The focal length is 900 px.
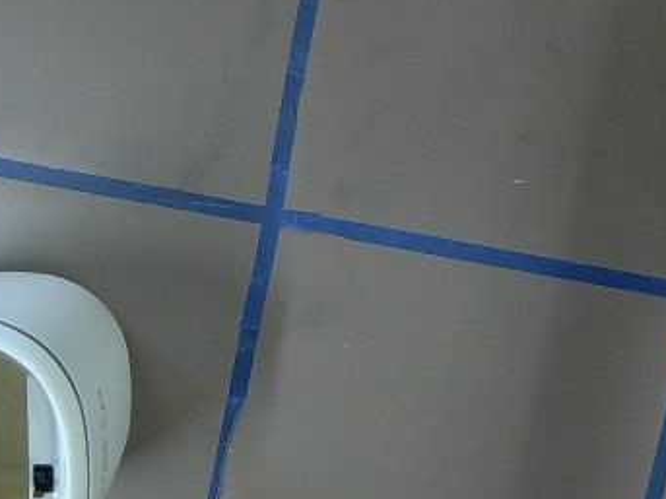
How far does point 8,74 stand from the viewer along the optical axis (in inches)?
18.17

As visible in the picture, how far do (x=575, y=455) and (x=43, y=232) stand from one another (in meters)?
0.312

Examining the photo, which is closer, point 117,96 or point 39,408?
point 39,408

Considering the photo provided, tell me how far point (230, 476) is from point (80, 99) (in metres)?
0.219

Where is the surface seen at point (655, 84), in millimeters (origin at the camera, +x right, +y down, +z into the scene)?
(168, -86, 466)

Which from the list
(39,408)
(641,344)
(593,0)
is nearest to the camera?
(39,408)

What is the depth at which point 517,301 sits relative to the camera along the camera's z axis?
48.5 cm

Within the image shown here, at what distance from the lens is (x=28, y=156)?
0.469m

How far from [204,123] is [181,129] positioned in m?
0.013

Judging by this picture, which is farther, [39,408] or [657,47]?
[657,47]

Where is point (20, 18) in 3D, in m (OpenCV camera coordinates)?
(-0.162, -0.119, 0.457)

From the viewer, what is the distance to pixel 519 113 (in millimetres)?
468

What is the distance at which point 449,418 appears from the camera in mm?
495

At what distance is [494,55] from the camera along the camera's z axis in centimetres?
46.3

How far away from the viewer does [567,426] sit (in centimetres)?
49.7

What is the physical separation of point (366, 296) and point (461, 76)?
0.127 metres

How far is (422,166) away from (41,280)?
0.202 metres

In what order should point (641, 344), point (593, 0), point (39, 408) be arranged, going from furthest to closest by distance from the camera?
point (641, 344) > point (593, 0) > point (39, 408)

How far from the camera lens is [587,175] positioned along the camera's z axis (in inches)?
18.66

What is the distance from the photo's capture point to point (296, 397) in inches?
19.40

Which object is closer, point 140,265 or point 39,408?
point 39,408

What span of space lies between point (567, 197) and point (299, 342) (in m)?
0.163

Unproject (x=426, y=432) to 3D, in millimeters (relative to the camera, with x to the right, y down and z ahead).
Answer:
(51, 99, 497)
